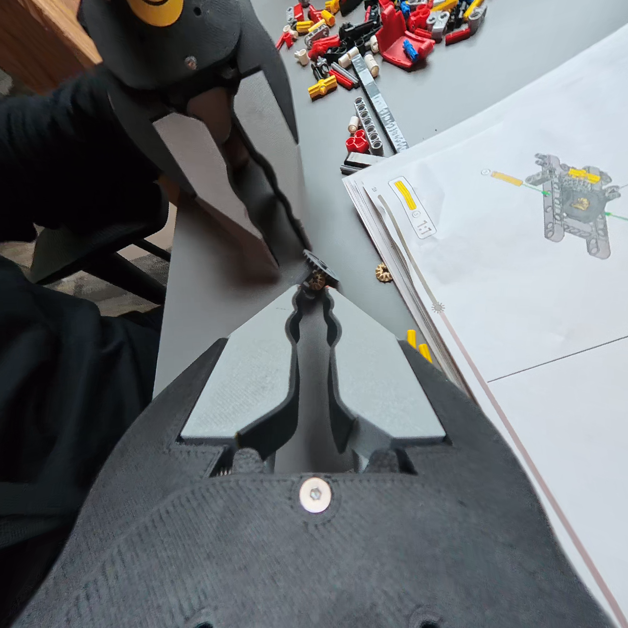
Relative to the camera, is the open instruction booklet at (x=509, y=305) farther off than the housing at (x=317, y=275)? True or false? False.
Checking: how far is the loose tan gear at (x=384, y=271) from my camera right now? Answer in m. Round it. 0.16
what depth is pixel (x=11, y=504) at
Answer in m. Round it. 0.17
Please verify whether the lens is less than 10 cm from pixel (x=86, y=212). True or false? False.
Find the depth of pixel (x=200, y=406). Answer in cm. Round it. 7
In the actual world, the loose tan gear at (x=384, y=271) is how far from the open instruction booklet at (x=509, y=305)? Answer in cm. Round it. 7
